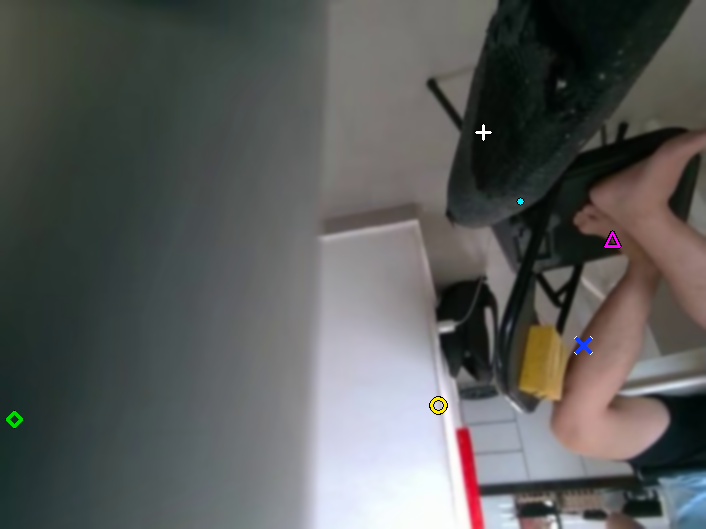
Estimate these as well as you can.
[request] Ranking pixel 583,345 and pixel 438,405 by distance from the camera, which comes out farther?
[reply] pixel 438,405
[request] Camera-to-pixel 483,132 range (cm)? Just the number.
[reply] 7.6
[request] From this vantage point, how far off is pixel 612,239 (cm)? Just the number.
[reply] 92.8
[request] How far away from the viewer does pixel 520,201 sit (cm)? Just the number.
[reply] 8.2
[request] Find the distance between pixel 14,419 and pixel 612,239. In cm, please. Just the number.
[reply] 102.8
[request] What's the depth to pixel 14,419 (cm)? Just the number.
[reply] 12.6
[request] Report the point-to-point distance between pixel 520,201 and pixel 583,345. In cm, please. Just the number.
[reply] 101.3
